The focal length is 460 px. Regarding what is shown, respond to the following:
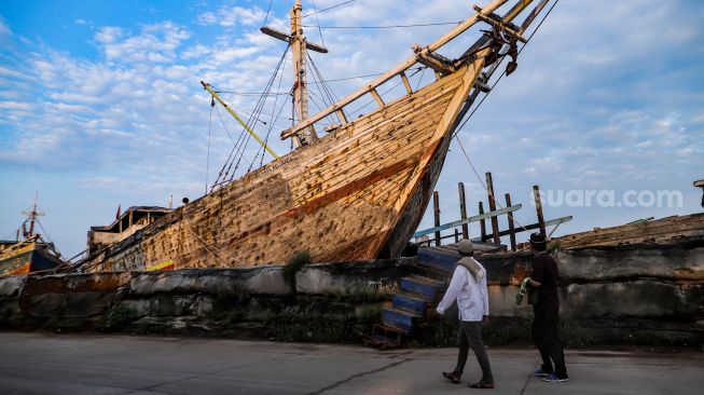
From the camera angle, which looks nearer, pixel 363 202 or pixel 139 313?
pixel 139 313

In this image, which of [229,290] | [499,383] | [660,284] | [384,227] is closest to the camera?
[499,383]

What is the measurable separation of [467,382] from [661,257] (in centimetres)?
293

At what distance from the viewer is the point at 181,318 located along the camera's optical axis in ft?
24.5

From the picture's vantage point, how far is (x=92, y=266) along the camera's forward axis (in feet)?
44.6

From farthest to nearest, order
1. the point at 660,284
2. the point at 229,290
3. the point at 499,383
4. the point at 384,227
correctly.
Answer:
the point at 384,227
the point at 229,290
the point at 660,284
the point at 499,383

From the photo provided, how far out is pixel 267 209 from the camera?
11.2 meters

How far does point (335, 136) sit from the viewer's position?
1067cm

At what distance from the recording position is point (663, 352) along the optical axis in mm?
4770

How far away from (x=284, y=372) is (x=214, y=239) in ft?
26.8

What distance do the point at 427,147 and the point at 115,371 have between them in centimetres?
708

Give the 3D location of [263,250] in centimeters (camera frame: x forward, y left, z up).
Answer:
(1111, 213, -129)

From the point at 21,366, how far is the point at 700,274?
7169mm

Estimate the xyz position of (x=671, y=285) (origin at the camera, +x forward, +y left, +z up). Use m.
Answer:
(4.93, -3.41, -0.94)

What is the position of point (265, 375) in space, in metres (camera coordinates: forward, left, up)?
(4.20, 0.79, -1.61)

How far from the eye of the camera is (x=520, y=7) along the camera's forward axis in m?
10.4

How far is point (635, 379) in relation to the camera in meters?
3.64

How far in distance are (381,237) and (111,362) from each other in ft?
19.0

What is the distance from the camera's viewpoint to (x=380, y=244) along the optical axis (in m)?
9.72

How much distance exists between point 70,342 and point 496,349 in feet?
19.7

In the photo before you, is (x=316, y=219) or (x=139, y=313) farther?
(x=316, y=219)

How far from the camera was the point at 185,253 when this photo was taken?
40.3 feet

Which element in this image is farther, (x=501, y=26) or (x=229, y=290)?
(x=501, y=26)
